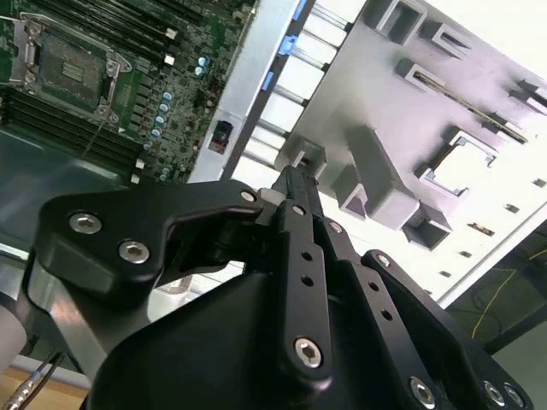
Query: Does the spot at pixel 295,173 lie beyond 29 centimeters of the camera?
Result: No
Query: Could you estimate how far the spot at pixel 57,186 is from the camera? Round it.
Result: Around 33 centimeters
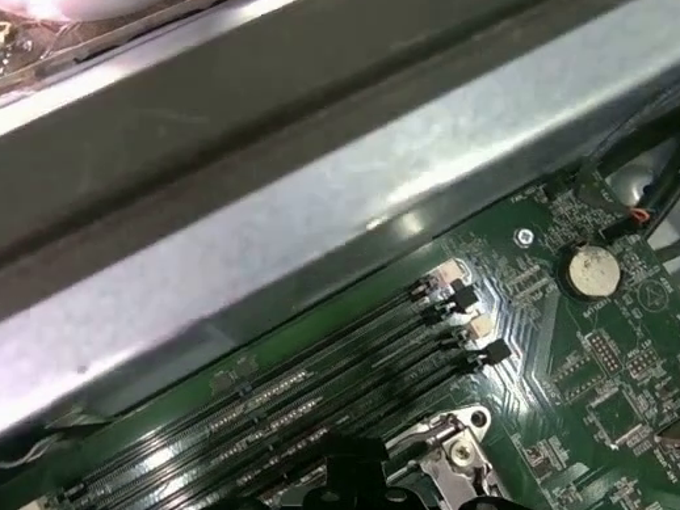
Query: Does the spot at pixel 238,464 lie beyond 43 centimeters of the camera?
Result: No
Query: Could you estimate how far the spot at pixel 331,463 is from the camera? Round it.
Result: Around 13 centimeters
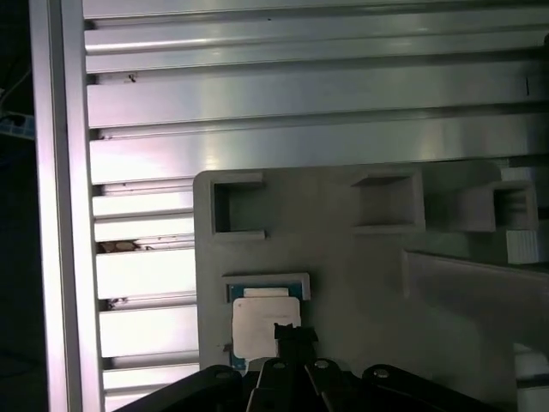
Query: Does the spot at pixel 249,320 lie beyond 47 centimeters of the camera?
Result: No
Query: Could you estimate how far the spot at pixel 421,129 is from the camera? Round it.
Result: Around 24 centimeters
